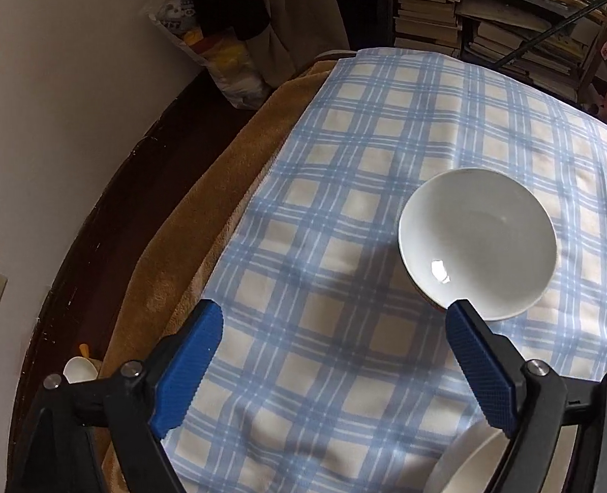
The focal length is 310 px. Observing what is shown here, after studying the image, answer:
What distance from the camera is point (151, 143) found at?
881 millimetres

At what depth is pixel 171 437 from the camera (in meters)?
0.21

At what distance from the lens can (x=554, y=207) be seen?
0.22 metres

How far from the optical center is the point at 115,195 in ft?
2.72

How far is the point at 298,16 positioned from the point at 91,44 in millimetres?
575

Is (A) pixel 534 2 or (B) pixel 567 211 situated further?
(A) pixel 534 2

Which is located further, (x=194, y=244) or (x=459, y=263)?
(x=194, y=244)

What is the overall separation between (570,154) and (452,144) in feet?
0.49

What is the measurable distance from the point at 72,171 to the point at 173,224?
1.914ft

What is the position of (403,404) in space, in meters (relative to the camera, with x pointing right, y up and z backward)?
(0.065, -0.108, -0.186)

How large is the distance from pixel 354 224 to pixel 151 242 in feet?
0.90

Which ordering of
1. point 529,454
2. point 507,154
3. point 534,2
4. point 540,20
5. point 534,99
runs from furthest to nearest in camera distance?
point 540,20 → point 534,2 → point 534,99 → point 507,154 → point 529,454

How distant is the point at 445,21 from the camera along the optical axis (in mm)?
644

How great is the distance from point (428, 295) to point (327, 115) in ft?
0.77

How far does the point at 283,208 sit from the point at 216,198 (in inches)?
4.94

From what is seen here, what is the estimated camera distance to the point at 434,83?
309 millimetres

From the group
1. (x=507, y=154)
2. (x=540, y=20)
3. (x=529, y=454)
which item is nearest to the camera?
(x=529, y=454)

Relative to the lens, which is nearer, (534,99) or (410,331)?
(410,331)

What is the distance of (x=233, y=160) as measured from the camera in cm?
37.7

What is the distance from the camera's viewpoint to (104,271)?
2.649 ft

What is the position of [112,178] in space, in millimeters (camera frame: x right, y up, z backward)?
(-590, 191, -814)

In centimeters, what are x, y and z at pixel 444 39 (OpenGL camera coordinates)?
(40.0, 60.1, -70.1)

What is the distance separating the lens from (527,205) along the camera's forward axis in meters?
0.18
